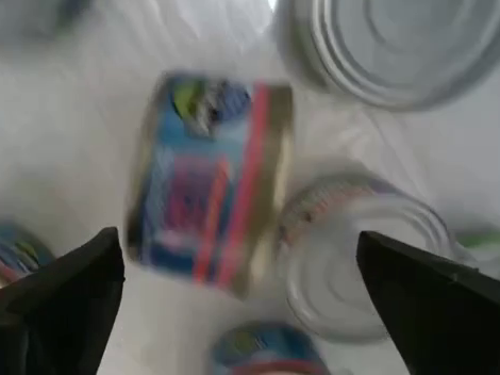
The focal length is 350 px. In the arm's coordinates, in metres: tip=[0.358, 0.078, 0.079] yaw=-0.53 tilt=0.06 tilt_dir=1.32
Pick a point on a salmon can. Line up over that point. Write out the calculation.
Salmon can: pixel (206, 197)
Going straight down, the gripper lands at: (247, 244)
Gap right in the picture ≈ -0.013 m
Gap up in the picture ≈ 0.016 m
Picture right, in the arm's axes = (cos(yaw), sin(yaw)) = (cos(-0.53), sin(-0.53)) = (0.863, -0.506)
Picture up, in the arm's axes = (-sin(yaw), cos(yaw)) = (0.506, 0.863)
Move = gap right × picture right + gap up × picture up = -0.013 × (0.863, -0.506) + 0.016 × (0.506, 0.863) = (-0.003, 0.020) m
Goal = tip + move = (0.358, 0.078) + (-0.003, 0.020) = (0.355, 0.098) m
Distance to move = √((-0.003)² + 0.020²) = 0.02022 m
Lined up already (within 0.02 m)? 0.02022 ≥ 0.02, so no
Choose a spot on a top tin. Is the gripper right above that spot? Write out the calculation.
Top tin: pixel (401, 46)
Going straight down, the gripper lands at: (247, 244)
Gap right in the picture ≈ 0.063 m
Gap up in the picture ≈ 0.062 m
Picture right, in the arm's axes = (cos(yaw), sin(yaw)) = (cos(-0.53), sin(-0.53)) = (0.863, -0.506)
Picture up, in the arm's axes = (-sin(yaw), cos(yaw)) = (0.506, 0.863)
Move = gap right × picture right + gap up × picture up = 0.063 × (0.863, -0.506) + 0.062 × (0.506, 0.863) = (0.086, 0.022) m
Goal = tip + move = (0.358, 0.078) + (0.086, 0.022) = (0.444, 0.100) m
Distance to move = √(0.086² + 0.022²) = 0.089 m
Lined up (within 0.02 m)? 0.089 ≥ 0.02, so no
